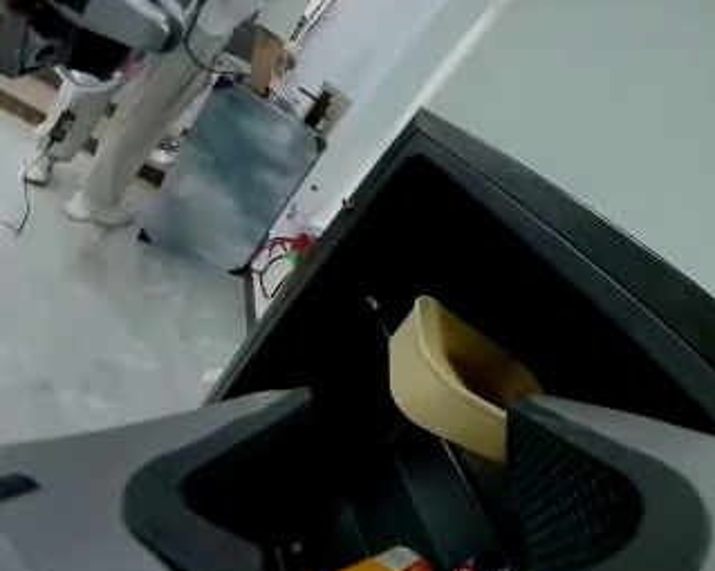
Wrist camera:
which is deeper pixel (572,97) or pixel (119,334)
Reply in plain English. Farther: pixel (119,334)
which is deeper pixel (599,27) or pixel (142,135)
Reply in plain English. Farther: pixel (142,135)
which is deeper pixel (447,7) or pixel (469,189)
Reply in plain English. Farther: pixel (447,7)
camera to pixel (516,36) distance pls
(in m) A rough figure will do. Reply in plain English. The camera is 0.99 m from pixel (516,36).
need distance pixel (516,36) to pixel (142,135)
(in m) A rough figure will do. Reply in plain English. The distance is about 1.55 m.
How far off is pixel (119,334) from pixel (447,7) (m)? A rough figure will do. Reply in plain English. My estimate is 1.75 m.
